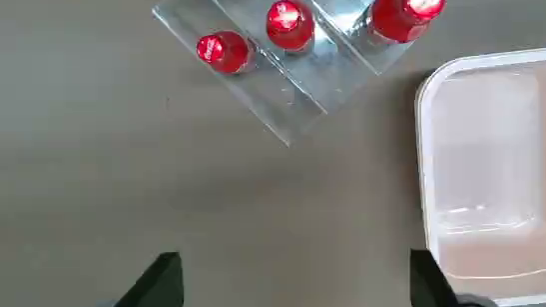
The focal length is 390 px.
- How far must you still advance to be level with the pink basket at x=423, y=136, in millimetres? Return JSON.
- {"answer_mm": 317}
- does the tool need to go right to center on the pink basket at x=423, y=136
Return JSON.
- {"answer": true}
